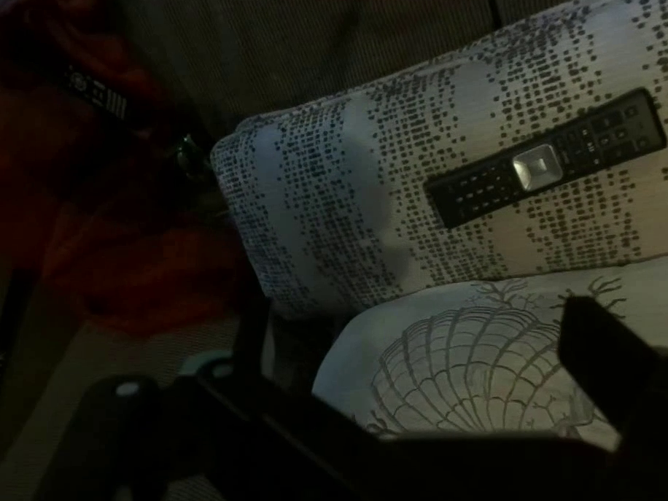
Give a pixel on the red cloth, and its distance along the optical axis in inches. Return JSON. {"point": [139, 274], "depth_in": 32.0}
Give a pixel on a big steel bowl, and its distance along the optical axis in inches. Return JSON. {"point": null, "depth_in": null}
